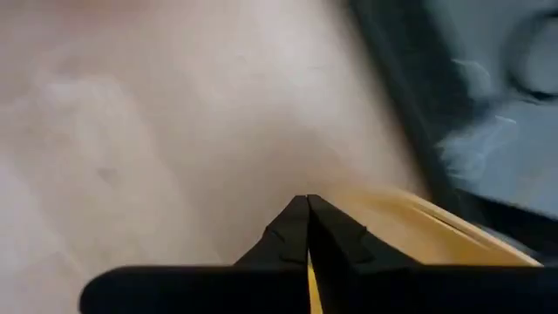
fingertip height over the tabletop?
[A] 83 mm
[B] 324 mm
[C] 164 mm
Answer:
A
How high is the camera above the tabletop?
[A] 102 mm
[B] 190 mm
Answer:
B
